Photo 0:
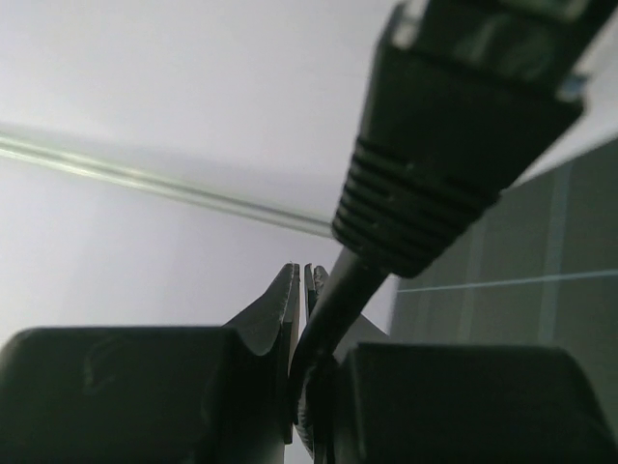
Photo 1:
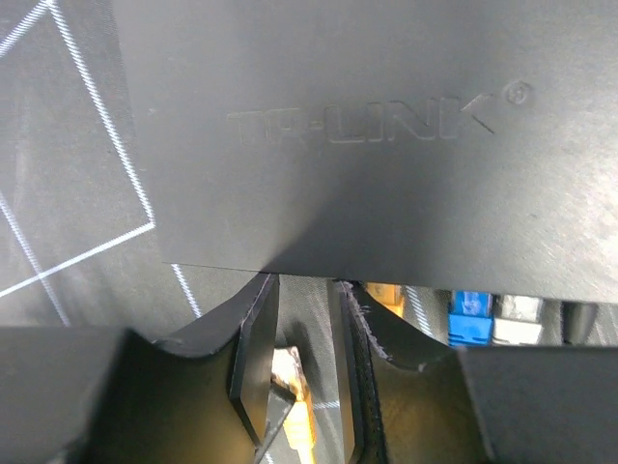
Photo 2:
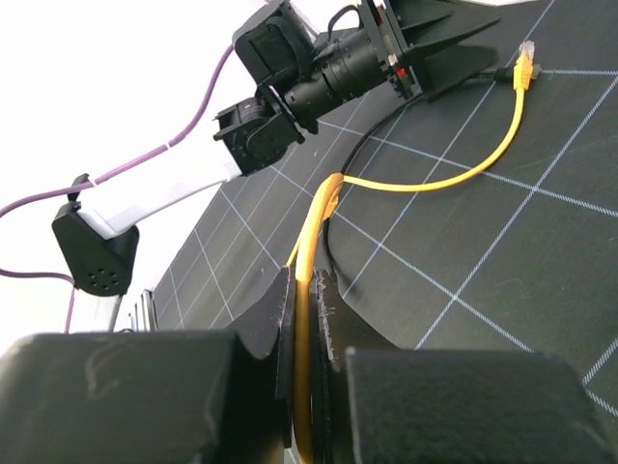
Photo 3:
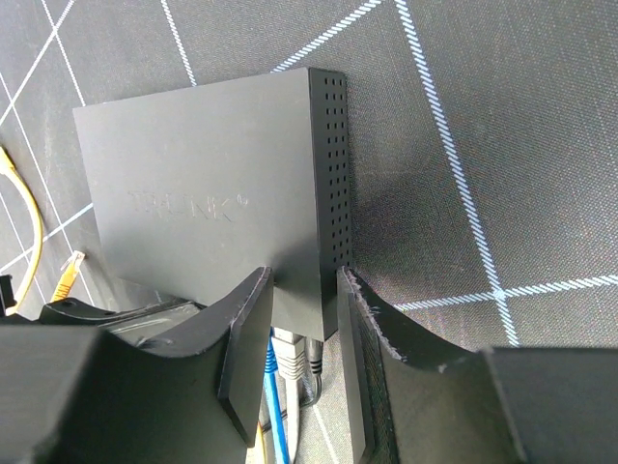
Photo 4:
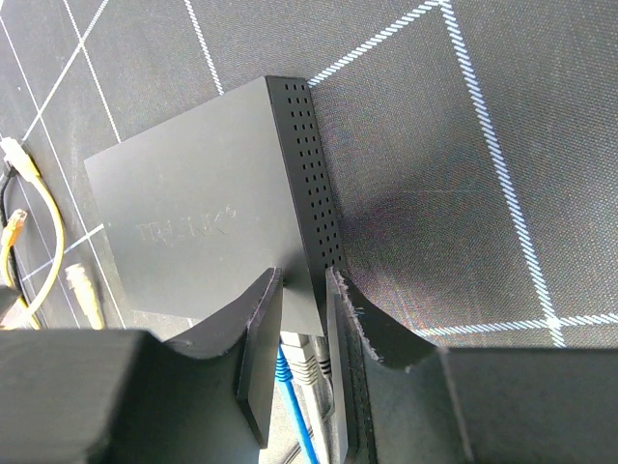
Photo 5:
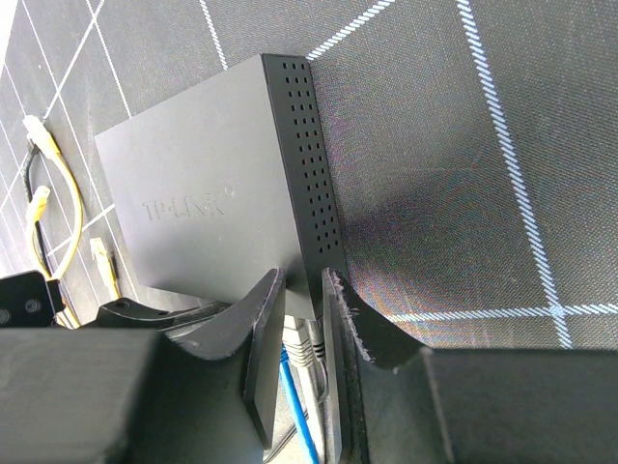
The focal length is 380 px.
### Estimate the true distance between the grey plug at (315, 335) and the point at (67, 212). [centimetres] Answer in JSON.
{"answer_cm": 33.7}

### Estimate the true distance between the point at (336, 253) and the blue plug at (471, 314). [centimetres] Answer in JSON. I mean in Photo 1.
{"answer_cm": 5.0}

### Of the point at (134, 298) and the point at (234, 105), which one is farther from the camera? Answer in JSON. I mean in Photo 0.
{"answer": "point at (134, 298)"}

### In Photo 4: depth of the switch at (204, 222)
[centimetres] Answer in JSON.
{"answer_cm": 17.3}

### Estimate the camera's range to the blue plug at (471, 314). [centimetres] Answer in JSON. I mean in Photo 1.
{"answer_cm": 12.6}

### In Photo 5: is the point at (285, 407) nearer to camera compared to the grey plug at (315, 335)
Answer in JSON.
{"answer": false}

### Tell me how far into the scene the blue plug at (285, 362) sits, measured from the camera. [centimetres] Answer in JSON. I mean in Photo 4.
{"answer_cm": 17.9}

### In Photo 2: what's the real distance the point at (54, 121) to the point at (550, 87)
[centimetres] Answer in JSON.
{"answer_cm": 82.2}

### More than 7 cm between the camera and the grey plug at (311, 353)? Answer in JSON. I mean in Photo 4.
{"answer": true}

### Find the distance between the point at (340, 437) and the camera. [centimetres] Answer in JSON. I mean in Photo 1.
{"answer_cm": 17.6}

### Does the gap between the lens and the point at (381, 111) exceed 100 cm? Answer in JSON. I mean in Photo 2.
{"answer": false}

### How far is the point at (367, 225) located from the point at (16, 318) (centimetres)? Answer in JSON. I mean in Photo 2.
{"answer_cm": 85.7}

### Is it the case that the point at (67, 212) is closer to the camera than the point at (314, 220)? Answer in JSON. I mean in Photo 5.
{"answer": false}

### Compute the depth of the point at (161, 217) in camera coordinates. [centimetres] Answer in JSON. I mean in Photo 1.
{"answer_cm": 14.5}

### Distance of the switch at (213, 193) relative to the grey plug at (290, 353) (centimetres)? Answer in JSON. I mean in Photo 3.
{"answer_cm": 8.0}

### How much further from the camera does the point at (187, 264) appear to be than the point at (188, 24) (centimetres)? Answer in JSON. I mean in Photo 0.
{"answer_cm": 35.8}

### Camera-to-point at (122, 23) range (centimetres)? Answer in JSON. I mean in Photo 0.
{"answer_cm": 24.6}

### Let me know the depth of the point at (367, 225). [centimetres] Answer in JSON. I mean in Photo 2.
{"answer_cm": 43.1}

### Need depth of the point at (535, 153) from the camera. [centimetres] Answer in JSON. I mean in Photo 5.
{"answer_cm": 10.6}

